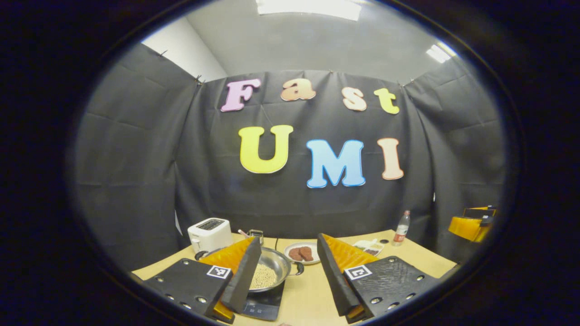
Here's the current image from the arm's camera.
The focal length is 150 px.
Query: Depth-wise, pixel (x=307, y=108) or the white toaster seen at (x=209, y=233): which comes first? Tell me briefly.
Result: The white toaster seen at (x=209, y=233) is closer.
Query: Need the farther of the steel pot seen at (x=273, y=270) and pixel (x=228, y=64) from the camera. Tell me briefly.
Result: Pixel (x=228, y=64), it's more distant.
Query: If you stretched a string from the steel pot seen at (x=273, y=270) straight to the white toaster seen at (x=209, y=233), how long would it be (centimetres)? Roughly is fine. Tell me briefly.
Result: I'd say 31 centimetres.
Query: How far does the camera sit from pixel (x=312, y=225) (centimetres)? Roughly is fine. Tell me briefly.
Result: Looks like 83 centimetres.
